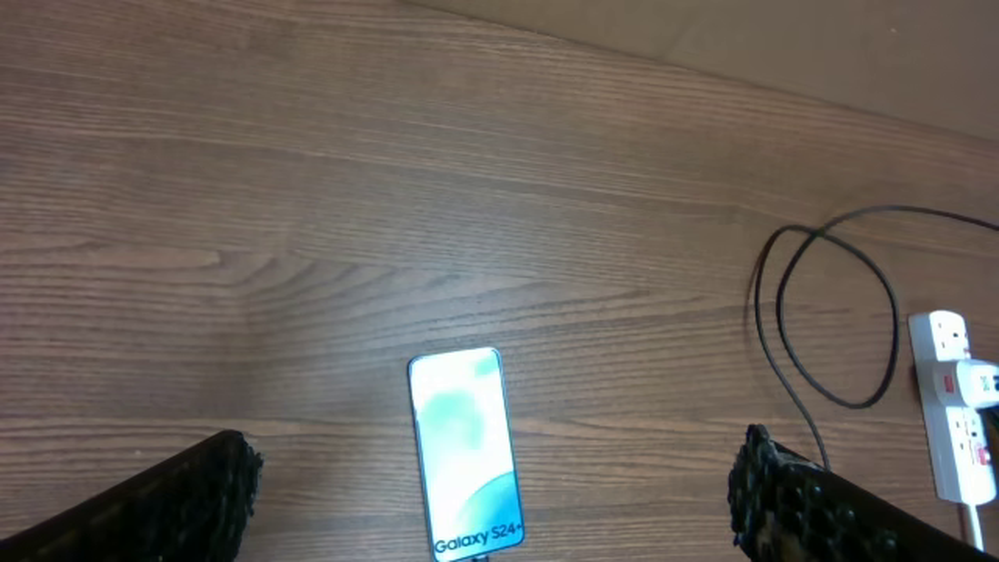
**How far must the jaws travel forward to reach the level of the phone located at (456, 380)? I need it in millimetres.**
Close to 265 millimetres.

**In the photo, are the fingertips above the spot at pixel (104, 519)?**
Yes.

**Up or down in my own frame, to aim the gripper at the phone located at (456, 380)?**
Shift down.

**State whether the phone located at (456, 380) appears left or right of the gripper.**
My answer: left.

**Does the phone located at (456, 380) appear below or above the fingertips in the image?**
The phone located at (456, 380) appears above the fingertips in the image.

